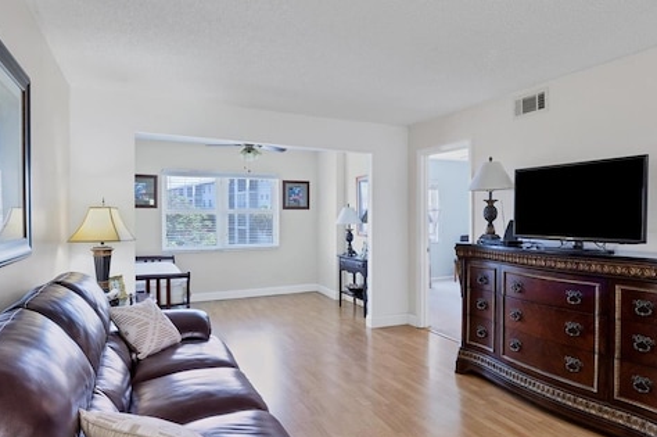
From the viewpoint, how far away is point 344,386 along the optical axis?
3.29 metres

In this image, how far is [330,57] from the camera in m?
3.00

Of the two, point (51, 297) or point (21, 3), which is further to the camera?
point (21, 3)

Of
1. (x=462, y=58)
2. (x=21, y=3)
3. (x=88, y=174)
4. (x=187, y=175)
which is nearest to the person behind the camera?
(x=21, y=3)

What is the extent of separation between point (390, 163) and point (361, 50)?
240 centimetres

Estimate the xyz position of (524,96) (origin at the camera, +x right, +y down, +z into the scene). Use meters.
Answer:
(1.67, -1.04, 3.68)

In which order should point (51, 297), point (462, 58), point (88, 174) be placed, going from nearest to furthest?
point (51, 297), point (462, 58), point (88, 174)

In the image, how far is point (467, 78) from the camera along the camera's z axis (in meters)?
3.41

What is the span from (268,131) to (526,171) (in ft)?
8.12

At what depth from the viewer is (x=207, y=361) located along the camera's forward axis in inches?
93.2

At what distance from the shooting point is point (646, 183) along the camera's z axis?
2.49 meters

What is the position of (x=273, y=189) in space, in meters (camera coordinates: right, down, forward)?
(-0.90, -0.48, 7.08)

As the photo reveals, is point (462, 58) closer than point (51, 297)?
No

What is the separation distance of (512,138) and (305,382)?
272cm

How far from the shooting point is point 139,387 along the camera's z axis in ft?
6.79

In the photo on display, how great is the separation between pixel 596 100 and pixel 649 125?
16.4 inches

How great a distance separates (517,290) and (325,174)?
4.40 metres

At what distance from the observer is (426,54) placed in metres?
2.94

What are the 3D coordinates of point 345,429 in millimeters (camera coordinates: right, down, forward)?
(105, 1282, 2627)

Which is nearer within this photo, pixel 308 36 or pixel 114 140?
pixel 308 36

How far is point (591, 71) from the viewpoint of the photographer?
3.15 m

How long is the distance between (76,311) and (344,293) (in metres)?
4.72

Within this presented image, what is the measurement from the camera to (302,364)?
3.78 meters
